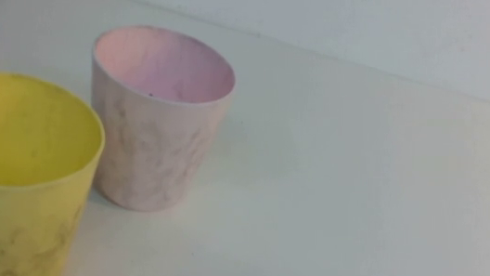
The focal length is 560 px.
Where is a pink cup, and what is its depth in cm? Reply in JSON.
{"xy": [160, 114], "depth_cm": 28.6}
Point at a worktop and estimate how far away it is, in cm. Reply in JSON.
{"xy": [298, 211], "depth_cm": 39.2}
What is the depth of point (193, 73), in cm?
35.0
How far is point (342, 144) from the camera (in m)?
0.476
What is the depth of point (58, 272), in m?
0.284
